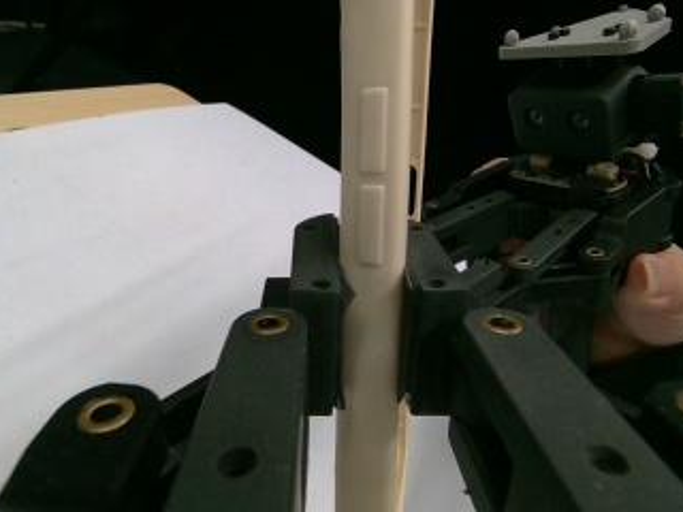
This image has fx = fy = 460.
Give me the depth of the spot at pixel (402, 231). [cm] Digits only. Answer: 8.9
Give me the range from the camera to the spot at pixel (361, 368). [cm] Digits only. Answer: 9.3
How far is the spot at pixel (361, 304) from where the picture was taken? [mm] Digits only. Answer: 91
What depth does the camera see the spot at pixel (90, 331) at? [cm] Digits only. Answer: 26.0
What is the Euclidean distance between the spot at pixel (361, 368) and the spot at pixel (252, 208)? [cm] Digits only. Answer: 35.0
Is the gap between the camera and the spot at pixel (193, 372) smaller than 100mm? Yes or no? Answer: no
